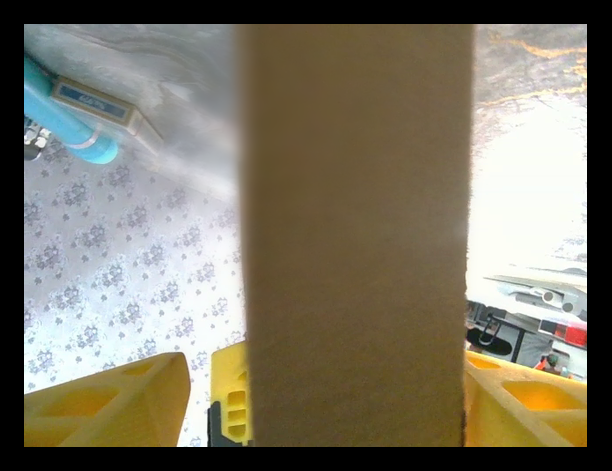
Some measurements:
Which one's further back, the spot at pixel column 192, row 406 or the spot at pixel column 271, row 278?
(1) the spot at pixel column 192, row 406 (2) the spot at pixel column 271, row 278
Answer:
1
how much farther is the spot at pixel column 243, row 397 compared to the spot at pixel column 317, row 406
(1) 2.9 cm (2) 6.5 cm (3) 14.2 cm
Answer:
3
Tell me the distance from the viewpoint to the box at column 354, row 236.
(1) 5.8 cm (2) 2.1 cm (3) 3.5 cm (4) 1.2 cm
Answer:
1
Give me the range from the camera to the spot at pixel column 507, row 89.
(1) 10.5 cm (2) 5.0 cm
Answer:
1
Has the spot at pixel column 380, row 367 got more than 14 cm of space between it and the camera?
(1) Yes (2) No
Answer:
2
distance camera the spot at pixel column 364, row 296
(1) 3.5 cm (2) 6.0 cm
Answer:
2
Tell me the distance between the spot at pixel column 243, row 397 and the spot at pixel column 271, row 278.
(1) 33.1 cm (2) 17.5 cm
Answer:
2
